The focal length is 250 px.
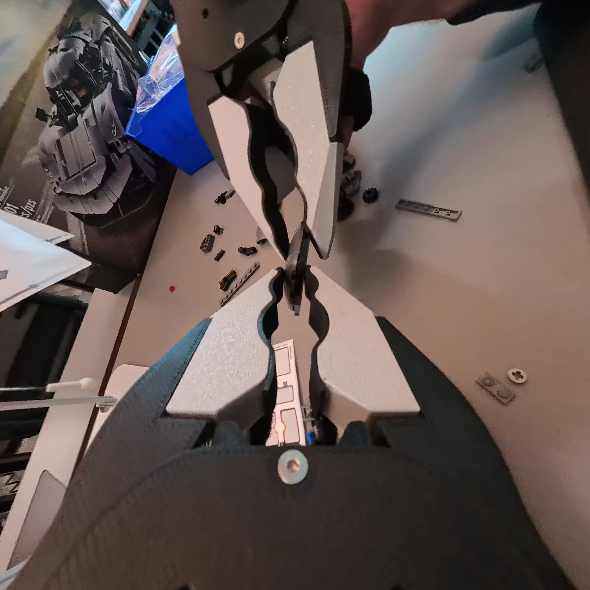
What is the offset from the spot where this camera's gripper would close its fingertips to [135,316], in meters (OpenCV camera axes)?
(-0.243, 0.049, 0.226)

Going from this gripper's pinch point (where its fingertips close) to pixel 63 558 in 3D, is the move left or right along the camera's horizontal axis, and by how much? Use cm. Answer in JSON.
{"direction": "left", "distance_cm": 3.9}

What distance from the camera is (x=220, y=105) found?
0.14m

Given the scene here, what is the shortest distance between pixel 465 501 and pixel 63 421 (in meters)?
0.55

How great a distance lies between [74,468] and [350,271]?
1.445 ft

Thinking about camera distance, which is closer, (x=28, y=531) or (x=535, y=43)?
(x=535, y=43)

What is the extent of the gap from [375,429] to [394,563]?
0.080ft

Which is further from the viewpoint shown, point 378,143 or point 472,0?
point 378,143

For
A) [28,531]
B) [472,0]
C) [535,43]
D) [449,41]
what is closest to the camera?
[472,0]

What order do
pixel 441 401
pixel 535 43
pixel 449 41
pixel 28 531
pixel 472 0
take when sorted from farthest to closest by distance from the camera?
pixel 28 531
pixel 449 41
pixel 535 43
pixel 472 0
pixel 441 401

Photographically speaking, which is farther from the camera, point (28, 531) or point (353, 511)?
point (28, 531)

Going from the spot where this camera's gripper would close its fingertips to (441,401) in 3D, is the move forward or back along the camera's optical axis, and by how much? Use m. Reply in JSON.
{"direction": "back", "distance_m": 0.086}

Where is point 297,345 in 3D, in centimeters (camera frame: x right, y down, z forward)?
(0.3, 4.4, 21.5)

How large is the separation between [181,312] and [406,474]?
12.55 inches

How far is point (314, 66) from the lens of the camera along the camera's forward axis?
0.11 meters

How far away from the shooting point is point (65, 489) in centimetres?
32.4

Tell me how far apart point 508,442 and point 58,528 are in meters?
0.18

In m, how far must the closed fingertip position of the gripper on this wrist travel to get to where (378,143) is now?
0.18

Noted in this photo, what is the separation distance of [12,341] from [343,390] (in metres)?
1.33

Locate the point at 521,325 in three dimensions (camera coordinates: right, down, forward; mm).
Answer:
(131, 17, 143)

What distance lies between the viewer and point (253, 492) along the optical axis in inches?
1.80

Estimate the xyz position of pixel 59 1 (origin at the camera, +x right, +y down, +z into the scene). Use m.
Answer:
(-0.322, -0.403, 0.339)

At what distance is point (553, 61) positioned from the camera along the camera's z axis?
17.4cm

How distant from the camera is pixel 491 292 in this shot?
6.12 inches

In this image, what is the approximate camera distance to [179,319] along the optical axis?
0.32 m

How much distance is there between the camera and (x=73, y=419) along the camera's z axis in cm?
37.1

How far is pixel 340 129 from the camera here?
122 millimetres
